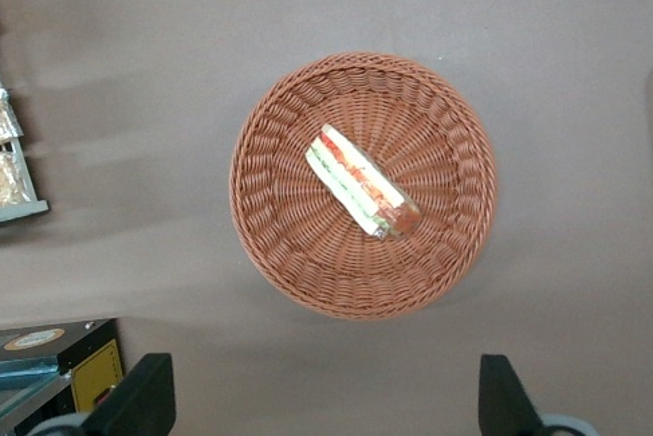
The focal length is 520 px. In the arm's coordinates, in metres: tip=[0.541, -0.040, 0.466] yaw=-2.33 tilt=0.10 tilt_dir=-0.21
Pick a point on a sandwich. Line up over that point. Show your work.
Sandwich: pixel (362, 184)
Spot straight below the gripper: (374, 223)
Gap right in the image: about -0.012 m
Gap up in the image: about 0.036 m
Image right, in the arm's axes = (cos(yaw), sin(yaw)) = (cos(-2.33), sin(-2.33)) = (-0.688, -0.725)
Image up, in the arm's axes = (-sin(yaw), cos(yaw)) = (0.725, -0.688)
Move = gap right * image right + gap up * image up = -0.012 * (-0.688, -0.725) + 0.036 * (0.725, -0.688) = (0.034, -0.016) m
Target = tip + move = (0.541, -0.040) + (0.034, -0.016) = (0.575, -0.056) m
Length of the move = sqrt(0.034^2 + (-0.016)^2) = 0.038 m
Lined up before the move (within 0.02 m)? 0.038 >= 0.02, so no
